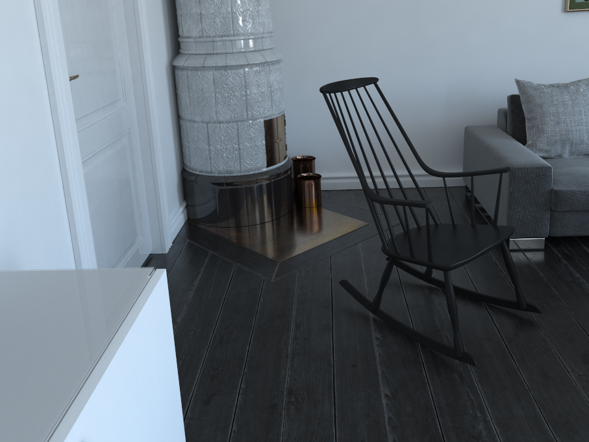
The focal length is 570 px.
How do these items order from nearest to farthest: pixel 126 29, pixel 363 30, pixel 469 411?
pixel 469 411, pixel 126 29, pixel 363 30

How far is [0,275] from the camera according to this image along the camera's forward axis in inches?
384

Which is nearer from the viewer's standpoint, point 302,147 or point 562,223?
point 562,223

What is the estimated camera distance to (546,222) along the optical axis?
3.08 metres

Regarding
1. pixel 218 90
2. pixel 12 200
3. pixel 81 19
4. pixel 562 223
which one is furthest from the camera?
pixel 218 90

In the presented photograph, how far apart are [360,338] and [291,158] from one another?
2014 millimetres

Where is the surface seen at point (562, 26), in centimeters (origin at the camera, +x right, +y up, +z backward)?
(183, 132, -377)

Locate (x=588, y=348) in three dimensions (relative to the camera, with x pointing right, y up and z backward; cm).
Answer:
(115, -49, -232)

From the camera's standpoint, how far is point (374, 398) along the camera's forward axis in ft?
6.93

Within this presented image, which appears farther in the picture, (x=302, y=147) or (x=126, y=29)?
(x=302, y=147)

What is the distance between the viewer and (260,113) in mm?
3492

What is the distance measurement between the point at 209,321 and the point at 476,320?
1.17 meters

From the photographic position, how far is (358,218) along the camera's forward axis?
12.2 ft

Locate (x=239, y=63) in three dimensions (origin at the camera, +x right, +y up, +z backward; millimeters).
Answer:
(-324, 934, -3311)

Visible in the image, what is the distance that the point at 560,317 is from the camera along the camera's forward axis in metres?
2.53

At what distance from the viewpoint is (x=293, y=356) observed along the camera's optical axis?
2.36 meters

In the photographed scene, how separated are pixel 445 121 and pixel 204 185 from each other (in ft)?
5.83

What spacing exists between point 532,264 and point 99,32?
243cm

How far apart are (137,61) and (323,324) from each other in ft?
5.40

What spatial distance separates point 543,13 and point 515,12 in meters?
0.19

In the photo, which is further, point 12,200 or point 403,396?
point 403,396

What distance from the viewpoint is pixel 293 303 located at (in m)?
2.75

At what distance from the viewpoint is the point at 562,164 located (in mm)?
3276
